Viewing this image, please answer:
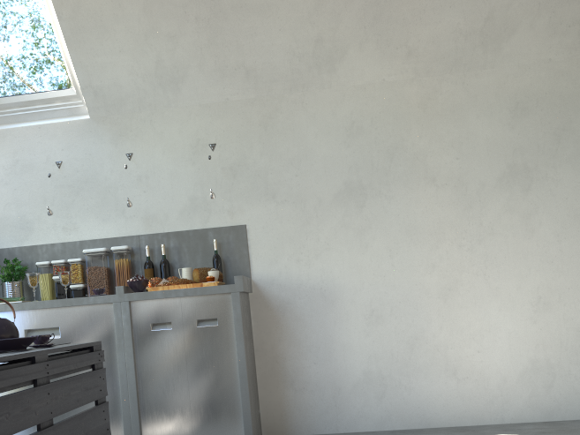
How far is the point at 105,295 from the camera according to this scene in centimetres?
492

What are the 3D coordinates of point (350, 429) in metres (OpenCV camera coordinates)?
(0.39, 1.43, 5.21)

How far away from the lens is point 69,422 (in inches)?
112

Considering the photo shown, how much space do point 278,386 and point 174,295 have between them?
1040mm

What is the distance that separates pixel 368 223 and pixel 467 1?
5.04 feet

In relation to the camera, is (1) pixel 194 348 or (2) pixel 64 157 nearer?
(1) pixel 194 348

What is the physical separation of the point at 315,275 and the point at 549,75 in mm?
2043

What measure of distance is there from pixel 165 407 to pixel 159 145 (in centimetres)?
187

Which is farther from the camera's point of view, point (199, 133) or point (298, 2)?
point (199, 133)

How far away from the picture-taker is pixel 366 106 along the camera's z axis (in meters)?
5.45

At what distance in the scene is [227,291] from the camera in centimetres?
478

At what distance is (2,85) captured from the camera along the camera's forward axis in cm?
552

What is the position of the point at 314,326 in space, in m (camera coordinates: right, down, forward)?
(0.16, 0.75, 5.30)

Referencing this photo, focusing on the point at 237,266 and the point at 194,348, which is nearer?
the point at 194,348

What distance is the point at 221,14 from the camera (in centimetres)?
509

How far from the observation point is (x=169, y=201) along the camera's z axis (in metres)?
5.44

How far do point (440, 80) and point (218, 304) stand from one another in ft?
7.13

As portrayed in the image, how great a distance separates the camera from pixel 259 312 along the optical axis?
533cm

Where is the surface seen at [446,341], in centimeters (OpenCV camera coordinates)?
(103, 83, 525)

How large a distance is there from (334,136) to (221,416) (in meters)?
2.07

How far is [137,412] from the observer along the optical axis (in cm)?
472
